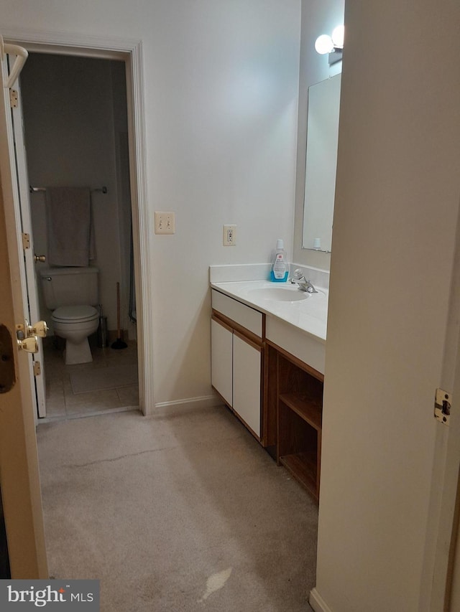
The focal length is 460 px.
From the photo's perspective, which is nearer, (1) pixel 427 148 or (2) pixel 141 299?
(1) pixel 427 148

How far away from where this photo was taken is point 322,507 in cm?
136

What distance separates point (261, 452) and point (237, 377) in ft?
1.32

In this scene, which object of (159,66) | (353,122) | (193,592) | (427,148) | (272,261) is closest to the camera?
(427,148)

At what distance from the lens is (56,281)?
391 centimetres

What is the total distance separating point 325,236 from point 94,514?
1.77 metres

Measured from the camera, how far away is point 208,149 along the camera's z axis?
261 cm

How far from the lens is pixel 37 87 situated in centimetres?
381

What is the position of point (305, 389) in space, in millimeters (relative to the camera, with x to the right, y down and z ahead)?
(358, 397, 2186)

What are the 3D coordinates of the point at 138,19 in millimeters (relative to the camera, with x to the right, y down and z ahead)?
(-465, -1458, 2348)

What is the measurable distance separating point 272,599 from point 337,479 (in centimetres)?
52

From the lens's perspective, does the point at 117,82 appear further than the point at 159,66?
Yes

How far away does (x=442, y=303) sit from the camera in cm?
87

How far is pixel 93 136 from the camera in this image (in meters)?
4.02

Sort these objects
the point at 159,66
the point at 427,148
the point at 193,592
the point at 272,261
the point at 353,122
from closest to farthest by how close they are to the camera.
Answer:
the point at 427,148, the point at 353,122, the point at 193,592, the point at 159,66, the point at 272,261

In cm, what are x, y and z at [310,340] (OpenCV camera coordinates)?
(30, 13, 175)

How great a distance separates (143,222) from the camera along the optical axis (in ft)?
8.33

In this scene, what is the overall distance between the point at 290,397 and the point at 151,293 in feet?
3.36

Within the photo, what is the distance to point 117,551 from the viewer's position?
169cm

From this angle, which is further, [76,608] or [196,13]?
[196,13]

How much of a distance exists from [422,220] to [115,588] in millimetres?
1467

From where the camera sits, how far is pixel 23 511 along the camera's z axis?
36.3 inches

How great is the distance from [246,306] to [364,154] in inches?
51.0
